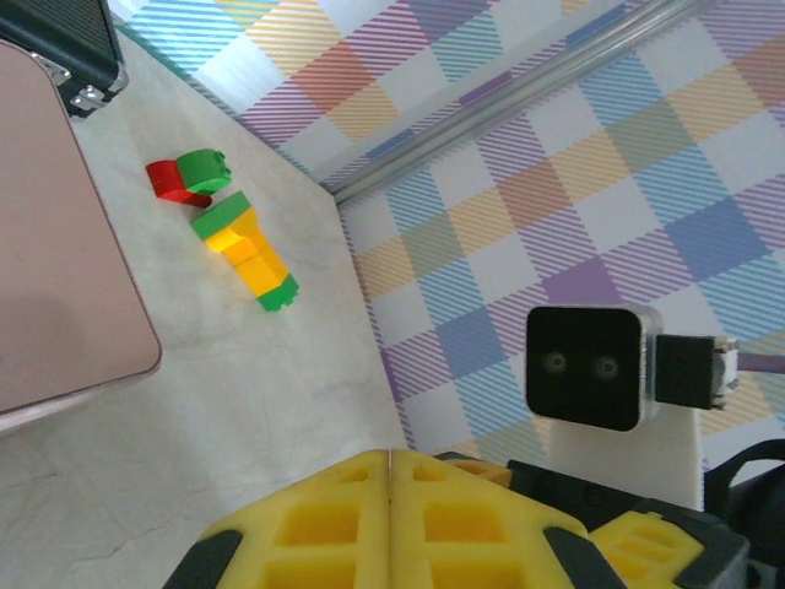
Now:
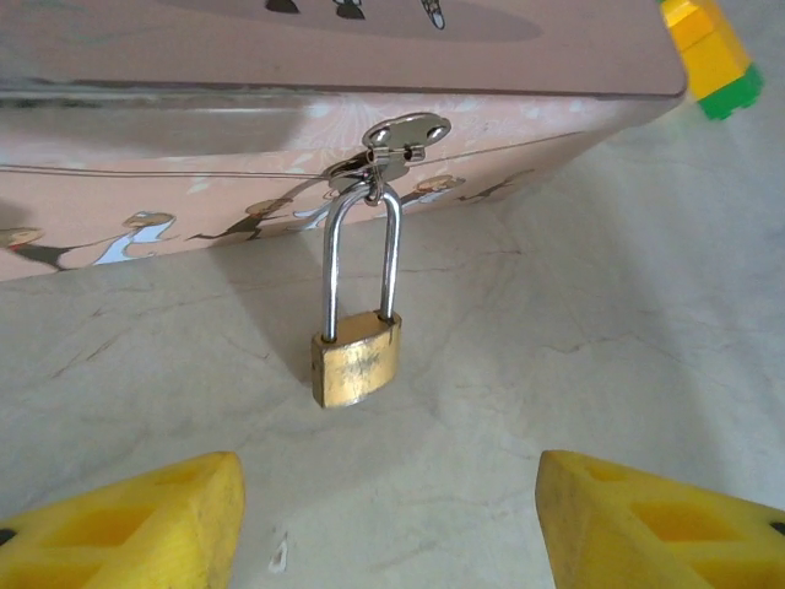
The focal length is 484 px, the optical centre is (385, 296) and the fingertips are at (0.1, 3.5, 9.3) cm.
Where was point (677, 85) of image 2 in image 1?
[150, 362]
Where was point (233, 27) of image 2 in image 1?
out of view
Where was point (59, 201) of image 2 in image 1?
out of view
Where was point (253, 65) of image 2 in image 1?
out of view
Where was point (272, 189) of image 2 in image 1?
out of view
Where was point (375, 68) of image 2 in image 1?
out of view
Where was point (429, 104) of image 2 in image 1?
out of view
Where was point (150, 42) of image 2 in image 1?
out of view
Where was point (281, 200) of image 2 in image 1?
out of view
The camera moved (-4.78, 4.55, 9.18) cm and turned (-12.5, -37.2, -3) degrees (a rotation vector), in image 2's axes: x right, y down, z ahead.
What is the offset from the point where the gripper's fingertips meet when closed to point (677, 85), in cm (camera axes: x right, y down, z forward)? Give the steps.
Match in image 1: (150, 362)
Lens distortion: small
With the camera's turn undone = (150, 362) rotated by (12.5, 37.2, 3) degrees = (483, 248)
Disparity in x = 483 - 677 = -194 px
Pixels from centre = 483 - 385 = 98 px
Depth = (focal length * move right - pixels from centre * move ahead) / disparity = (484 * (-4.78) - 98 * 9.18) / (-194) = (-2313.52 - 899.64) / (-194) = -3213.16 / (-194) = 16.6 cm
Right of the camera: about 10.2 cm
Down from the camera: about -7.3 cm
From the fingertips = (right, down, depth) - fingertips = (10.2, -7.3, 16.6) - (0.1, 3.5, 9.3) = (10.1, -10.8, 7.3) cm
Between the fingers? no
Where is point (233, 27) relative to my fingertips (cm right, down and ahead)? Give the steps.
Match in image 1: out of view, so can't triangulate
Estimated depth: about 8.1 cm
Right of the camera = (x - centre x) * depth / focal length = (233 - 385) * 8.1 / 484 = -2.5 cm
Down from the camera = (y - centre y) * depth / focal length = (27 - 296) * 8.1 / 484 = -4.5 cm
From the fingertips = (right, down, depth) - fingertips = (-2.5, -4.5, 8.1) - (0.1, 3.5, 9.3) = (-2.6, -8.0, -1.2) cm
Between the fingers? no
